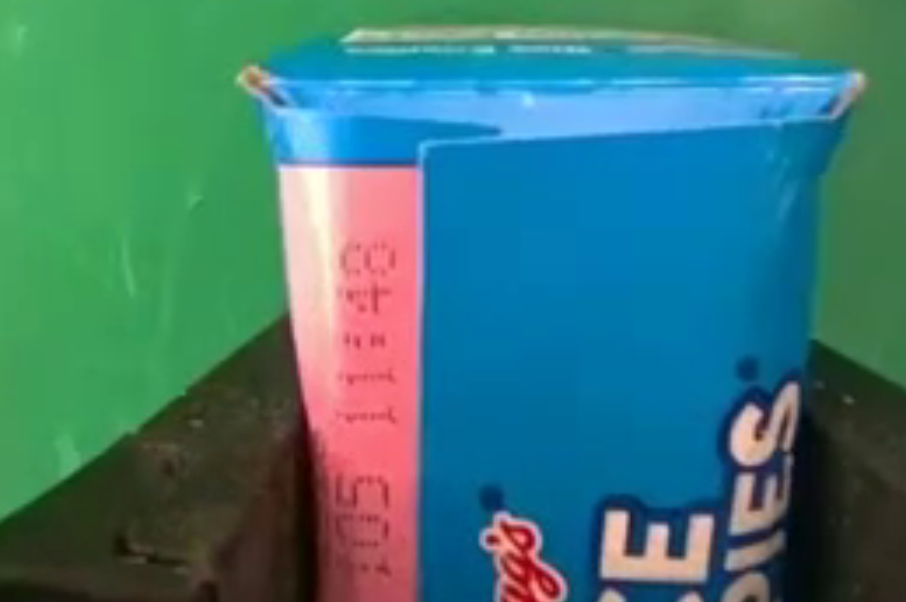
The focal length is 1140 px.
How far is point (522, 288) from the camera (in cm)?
7.4
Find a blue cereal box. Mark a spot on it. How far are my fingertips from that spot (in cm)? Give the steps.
Where the fingertips would meet: pixel (524, 339), depth ≈ 11.0 cm
Blue cereal box: pixel (554, 180), depth ≈ 7.3 cm
Forward = object depth - fingertip depth = 7.3 - 11.0 = -3.7 cm
Right of the fingertips ≈ -0.1 cm
Down from the fingertips ≈ -1.7 cm
Straight-line distance = √(forward² + right² + down²) = √((-3.7)² + (-0.1)² + (-1.7)²) = 4.1 cm
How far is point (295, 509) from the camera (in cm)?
7.4
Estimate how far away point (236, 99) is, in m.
0.21
